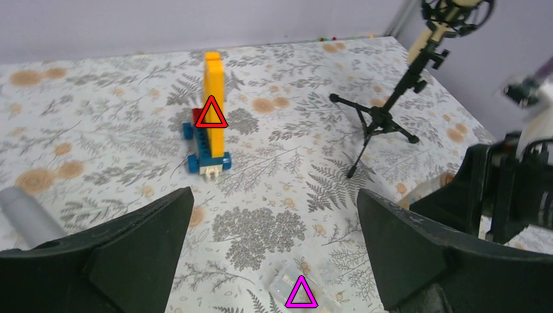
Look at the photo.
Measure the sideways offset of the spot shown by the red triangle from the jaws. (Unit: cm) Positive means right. -7.7
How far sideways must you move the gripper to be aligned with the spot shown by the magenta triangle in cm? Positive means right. 3.3
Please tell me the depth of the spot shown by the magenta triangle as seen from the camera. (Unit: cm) 35.6
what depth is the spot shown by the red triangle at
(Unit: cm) 33.3
